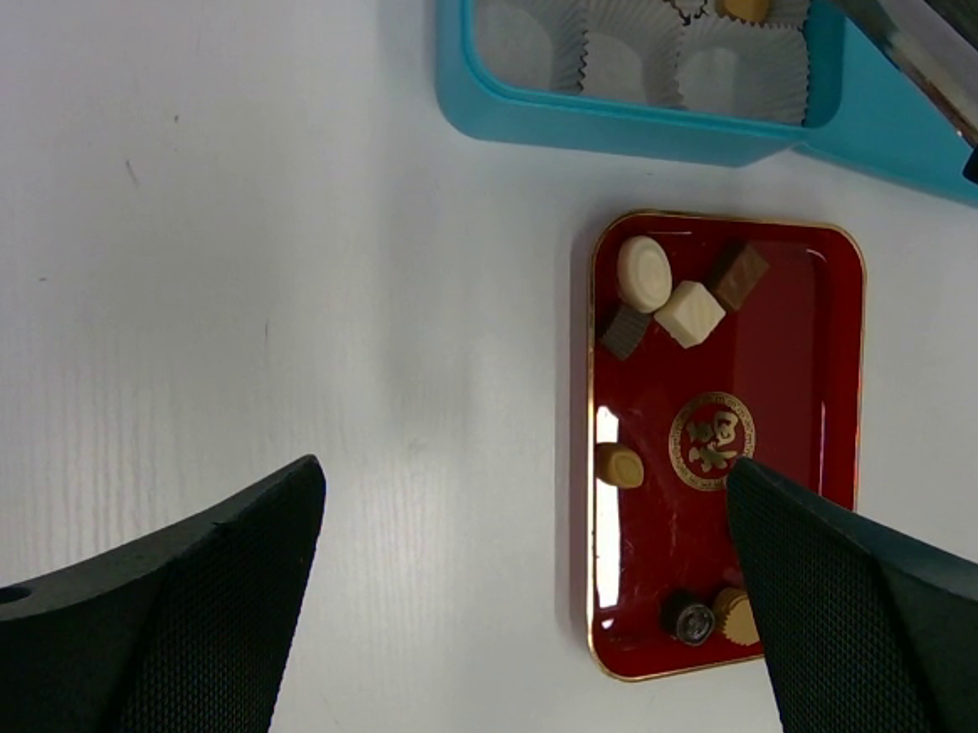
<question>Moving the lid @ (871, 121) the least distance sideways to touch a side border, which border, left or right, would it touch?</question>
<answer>right</answer>
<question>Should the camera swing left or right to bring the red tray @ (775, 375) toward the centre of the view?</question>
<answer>right</answer>
